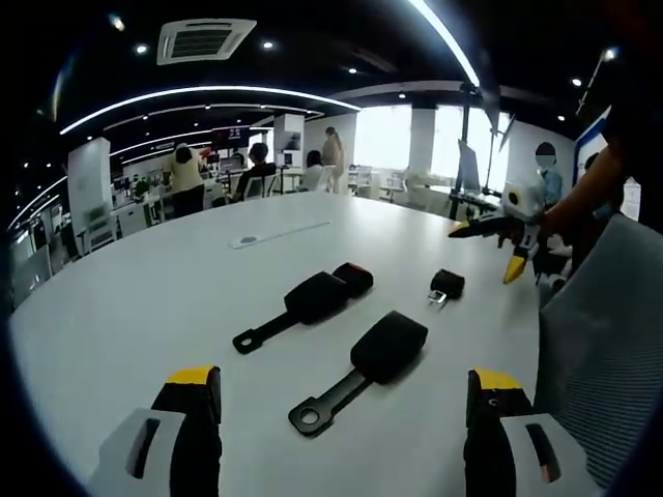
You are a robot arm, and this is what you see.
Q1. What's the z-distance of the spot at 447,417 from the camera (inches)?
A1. 5.5 in.

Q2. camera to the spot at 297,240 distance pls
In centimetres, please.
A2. 47.9 cm.

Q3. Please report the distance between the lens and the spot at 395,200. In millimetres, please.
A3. 3392 mm.

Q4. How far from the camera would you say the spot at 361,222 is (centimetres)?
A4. 62.7 cm.

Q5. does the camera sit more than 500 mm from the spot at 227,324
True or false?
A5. False.

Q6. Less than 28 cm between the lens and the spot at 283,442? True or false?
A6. True.

